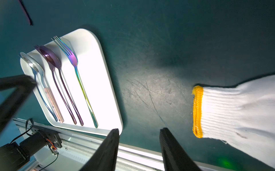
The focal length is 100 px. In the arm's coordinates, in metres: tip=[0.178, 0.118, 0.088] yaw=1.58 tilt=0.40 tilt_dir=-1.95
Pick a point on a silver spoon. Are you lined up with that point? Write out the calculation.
Silver spoon: at (31, 63)
Going straight down, the gripper lands at: (157, 99)
Error right in the image ~ -0.331 m
Error up in the image ~ 0.044 m
Image right, in the arm's axes = (cos(yaw), sin(yaw)) = (cos(1.58), sin(1.58)) = (-0.009, 1.000)
Image up, in the arm's axes = (-sin(yaw), cos(yaw)) = (-1.000, -0.009)
Move = error right * image right + error up * image up = -0.331 * (-0.009, 1.000) + 0.044 * (-1.000, -0.009) = (-0.041, -0.331) m
Target = tip + move = (0.178, 0.118) + (-0.041, -0.331) = (0.137, -0.213) m
Distance to move = sqrt((-0.041)**2 + (-0.331)**2) = 0.334 m
Lined up (within 0.02 m)? 0.334 >= 0.02, so no
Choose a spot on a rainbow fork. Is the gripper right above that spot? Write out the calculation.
Rainbow fork: at (73, 59)
Going straight down, the gripper lands at: (157, 99)
Error right in the image ~ -0.182 m
Error up in the image ~ 0.059 m
Image right, in the arm's axes = (cos(yaw), sin(yaw)) = (cos(1.58), sin(1.58)) = (-0.009, 1.000)
Image up, in the arm's axes = (-sin(yaw), cos(yaw)) = (-1.000, -0.009)
Move = error right * image right + error up * image up = -0.182 * (-0.009, 1.000) + 0.059 * (-1.000, -0.009) = (-0.057, -0.183) m
Target = tip + move = (0.178, 0.118) + (-0.057, -0.183) = (0.121, -0.065) m
Distance to move = sqrt((-0.057)**2 + (-0.183)**2) = 0.192 m
Lined up (within 0.02 m)? 0.192 >= 0.02, so no
